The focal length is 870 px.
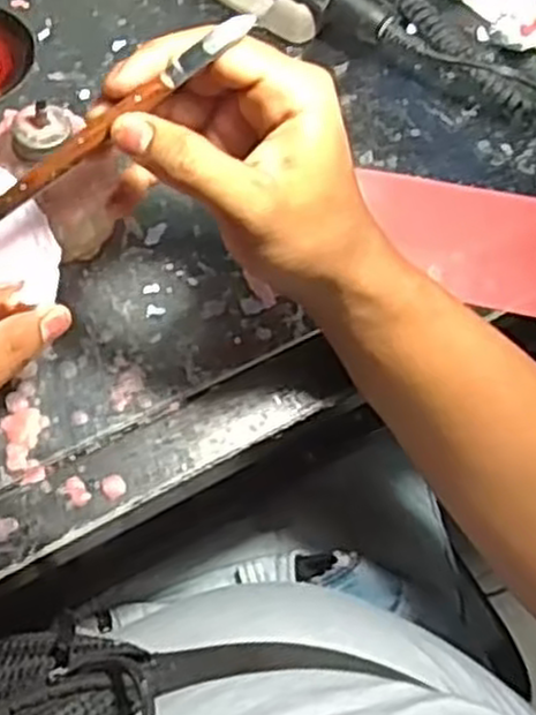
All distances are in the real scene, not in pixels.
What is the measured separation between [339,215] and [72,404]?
0.161 metres

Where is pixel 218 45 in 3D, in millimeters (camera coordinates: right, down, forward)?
(-20, -125, 334)

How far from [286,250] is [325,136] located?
2.02 inches

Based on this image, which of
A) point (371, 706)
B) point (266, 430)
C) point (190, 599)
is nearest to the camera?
point (371, 706)

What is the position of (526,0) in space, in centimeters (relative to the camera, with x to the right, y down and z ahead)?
(16.6, -22.9, 54.4)

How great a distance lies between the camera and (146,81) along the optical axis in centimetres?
33.4

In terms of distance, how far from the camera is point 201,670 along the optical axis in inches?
16.87

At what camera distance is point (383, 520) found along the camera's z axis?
0.586m

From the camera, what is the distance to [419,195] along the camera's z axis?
48.8 centimetres

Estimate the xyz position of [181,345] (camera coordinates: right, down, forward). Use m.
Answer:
(-0.044, -0.007, 0.440)

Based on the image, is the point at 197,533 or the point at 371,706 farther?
the point at 197,533

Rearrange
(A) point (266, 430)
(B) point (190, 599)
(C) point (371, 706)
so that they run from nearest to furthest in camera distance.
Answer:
(C) point (371, 706)
(A) point (266, 430)
(B) point (190, 599)

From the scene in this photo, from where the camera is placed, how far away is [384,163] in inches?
19.78

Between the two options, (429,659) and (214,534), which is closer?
(429,659)

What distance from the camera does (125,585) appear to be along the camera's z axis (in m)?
0.540

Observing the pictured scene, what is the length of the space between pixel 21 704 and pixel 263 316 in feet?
0.679

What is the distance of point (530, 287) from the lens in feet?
1.572

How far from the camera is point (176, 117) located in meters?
0.371

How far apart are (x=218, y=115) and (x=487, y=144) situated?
8.41 inches

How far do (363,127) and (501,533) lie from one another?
0.238 m

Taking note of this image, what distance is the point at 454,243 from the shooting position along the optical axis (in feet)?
1.579

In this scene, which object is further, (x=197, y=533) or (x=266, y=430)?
(x=197, y=533)

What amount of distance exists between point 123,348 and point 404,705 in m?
0.198
